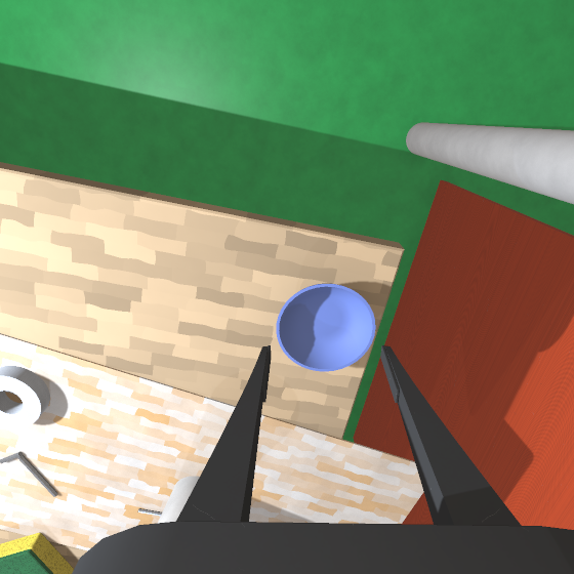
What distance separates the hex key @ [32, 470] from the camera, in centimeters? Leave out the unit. 51
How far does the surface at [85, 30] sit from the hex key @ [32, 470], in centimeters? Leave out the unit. 112
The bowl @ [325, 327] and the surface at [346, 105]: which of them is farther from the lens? surface at [346, 105]
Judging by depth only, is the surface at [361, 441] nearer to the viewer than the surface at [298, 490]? No.
